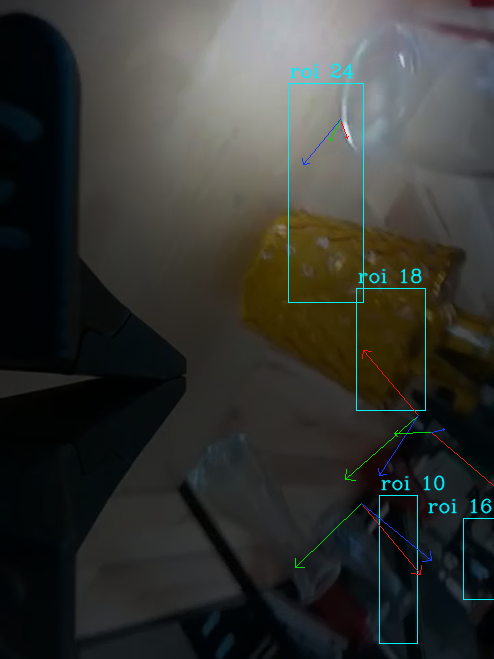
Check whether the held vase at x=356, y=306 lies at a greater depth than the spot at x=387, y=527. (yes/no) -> no
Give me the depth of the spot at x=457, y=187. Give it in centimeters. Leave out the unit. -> 39.7
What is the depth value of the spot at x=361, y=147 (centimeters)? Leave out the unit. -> 23.1
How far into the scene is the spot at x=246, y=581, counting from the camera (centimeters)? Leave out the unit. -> 24.3
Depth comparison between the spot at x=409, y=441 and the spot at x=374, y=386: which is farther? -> spot at x=409, y=441
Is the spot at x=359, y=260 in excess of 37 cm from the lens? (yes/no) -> no
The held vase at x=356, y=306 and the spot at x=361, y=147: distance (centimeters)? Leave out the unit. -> 10.4
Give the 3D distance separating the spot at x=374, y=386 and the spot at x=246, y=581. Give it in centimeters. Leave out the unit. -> 14.7
